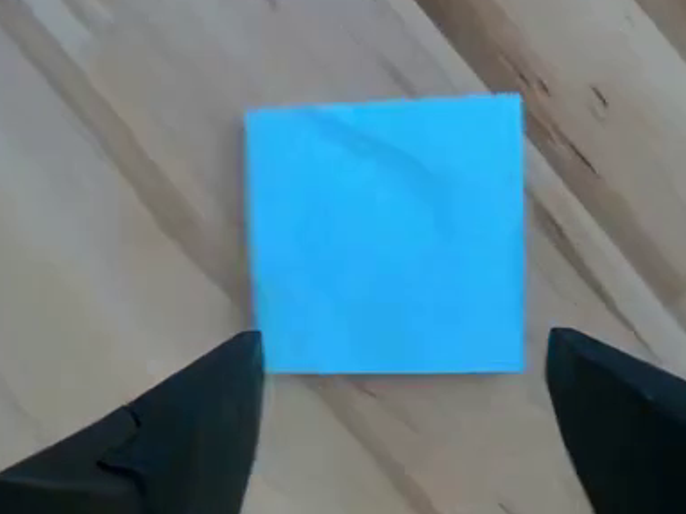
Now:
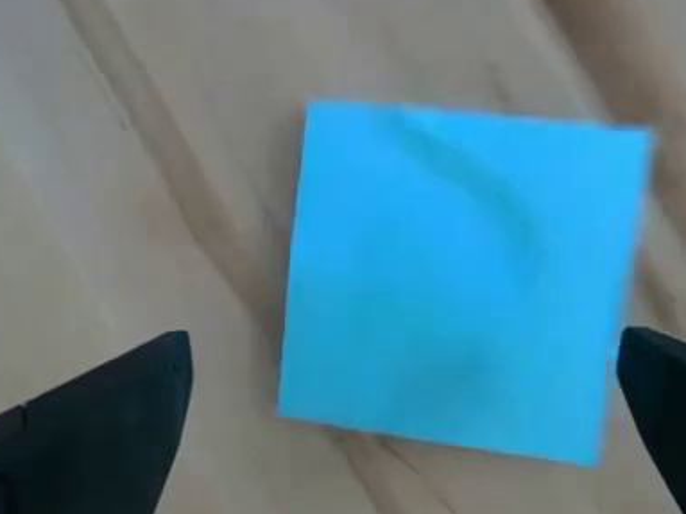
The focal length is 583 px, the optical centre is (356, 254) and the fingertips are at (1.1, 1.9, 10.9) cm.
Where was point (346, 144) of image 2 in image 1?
[281, 141]
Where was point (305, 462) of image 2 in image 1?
[289, 405]
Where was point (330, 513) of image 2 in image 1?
[315, 444]
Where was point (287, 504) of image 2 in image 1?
[280, 443]
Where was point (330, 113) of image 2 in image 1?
[266, 119]
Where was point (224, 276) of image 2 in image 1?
[198, 264]
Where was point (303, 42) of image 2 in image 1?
[235, 64]
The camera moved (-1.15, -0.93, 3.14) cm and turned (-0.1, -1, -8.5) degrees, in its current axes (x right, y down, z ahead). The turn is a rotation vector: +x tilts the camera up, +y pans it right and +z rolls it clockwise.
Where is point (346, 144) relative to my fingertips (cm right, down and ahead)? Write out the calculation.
In image 1: (281, 141)
Lens distortion: small
With the camera's turn undone = (281, 141) rotated by (0.1, 1, 8.5) degrees = (309, 131)
Parallax in x = 309 − 346 = -37 px
Pixels from centre = 309 − 356 = -47 px
Depth = (focal length × move right − pixels from centre × move ahead) / parallax = (583 × (-1.15) − (-47) × 3.14) / (-37) = (-670.45 − (-147.58)) / (-37) = -522.87 / (-37) = 14.1 cm
Right of the camera = (x − centre x) × depth / focal length = (346 − 356) × 14.1 / 583 = -0.2 cm
Down from the camera = (y − centre y) × depth / focal length = (144 − 254) × 14.1 / 583 = -2.7 cm
From the fingertips = (right, down, depth) − fingertips = (-0.2, -2.7, 14.1) − (1.1, 1.9, 10.9) = (-1.3, -4.6, 3.2) cm
If I closed now, would that point be between the fingertips? no
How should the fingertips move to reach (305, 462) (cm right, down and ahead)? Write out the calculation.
In image 1: (289, 405)
Lens distortion: small
With the camera's turn undone = (289, 405) rotated by (0.1, 1, 8.5) degrees = (278, 393)
Parallax in y = 393 − 462 = -69 px
Pixels from centre = 393 − 254 = 139 px
Depth = (focal length × move down − pixels from centre × move ahead) / parallax = (583 × (-0.93) − 139 × 3.14) / (-69) = (-542.19 − 436.46) / (-69) = -978.65 / (-69) = 14.2 cm
Right of the camera = (x − centre x) × depth / focal length = (305 − 356) × 14.2 / 583 = -1.2 cm
Down from the camera = (y − centre y) × depth / focal length = (462 − 254) × 14.2 / 583 = 5.1 cm
From the fingertips = (right, down, depth) − fingertips = (-1.2, 5.1, 14.2) − (1.1, 1.9, 10.9) = (-2.3, 3.2, 3.3) cm
If I closed now, would that point be between the fingertips? no
